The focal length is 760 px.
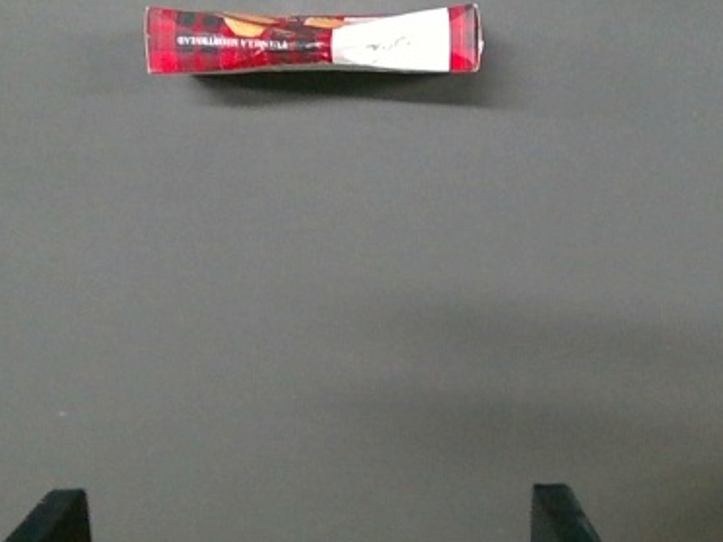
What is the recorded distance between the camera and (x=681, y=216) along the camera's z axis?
0.58 metres

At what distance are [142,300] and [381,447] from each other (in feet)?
0.76

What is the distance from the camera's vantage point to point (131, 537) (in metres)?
0.67

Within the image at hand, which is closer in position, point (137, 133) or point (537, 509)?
point (537, 509)

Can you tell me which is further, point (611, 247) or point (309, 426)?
point (309, 426)

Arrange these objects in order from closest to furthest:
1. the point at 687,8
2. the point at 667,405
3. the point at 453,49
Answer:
the point at 453,49
the point at 687,8
the point at 667,405

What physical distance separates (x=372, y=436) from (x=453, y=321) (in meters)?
0.12

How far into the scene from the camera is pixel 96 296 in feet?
2.03

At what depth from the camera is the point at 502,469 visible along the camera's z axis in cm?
63.3

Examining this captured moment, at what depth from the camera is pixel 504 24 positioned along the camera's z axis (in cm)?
55.3

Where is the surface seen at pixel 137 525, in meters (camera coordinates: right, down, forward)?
(-0.197, 0.223, 0.665)

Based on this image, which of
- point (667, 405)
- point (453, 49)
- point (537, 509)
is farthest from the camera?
point (667, 405)

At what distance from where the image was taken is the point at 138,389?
0.64 m

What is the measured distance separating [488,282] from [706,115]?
0.673ft

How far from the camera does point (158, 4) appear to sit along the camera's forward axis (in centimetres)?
56.3

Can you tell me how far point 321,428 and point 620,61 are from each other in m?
0.37

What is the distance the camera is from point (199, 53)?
46.7cm

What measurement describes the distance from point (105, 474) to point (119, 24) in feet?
1.24

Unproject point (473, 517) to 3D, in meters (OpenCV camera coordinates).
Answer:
(0.095, 0.209, 0.644)

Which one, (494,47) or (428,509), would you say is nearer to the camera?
(494,47)

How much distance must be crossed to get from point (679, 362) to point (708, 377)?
2.7 centimetres

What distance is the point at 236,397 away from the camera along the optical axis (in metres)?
0.63

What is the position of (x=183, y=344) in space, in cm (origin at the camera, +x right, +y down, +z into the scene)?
(-14.7, 6.1, 62.4)
